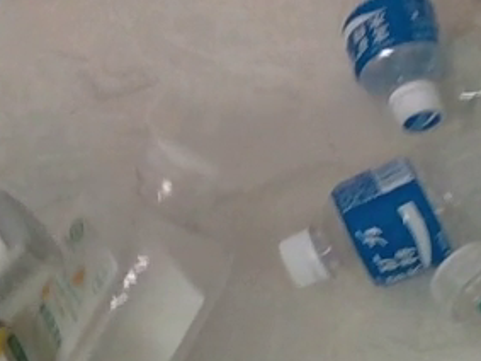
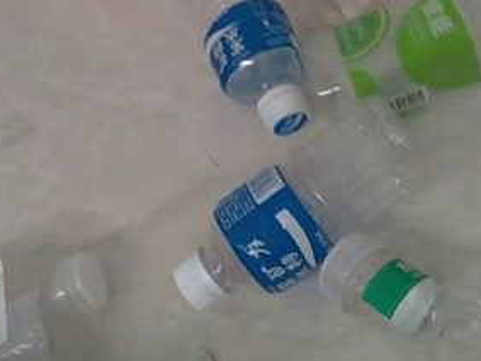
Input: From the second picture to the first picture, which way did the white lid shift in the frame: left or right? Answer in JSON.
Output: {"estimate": "right"}
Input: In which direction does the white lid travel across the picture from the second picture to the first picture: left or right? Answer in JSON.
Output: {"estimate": "right"}
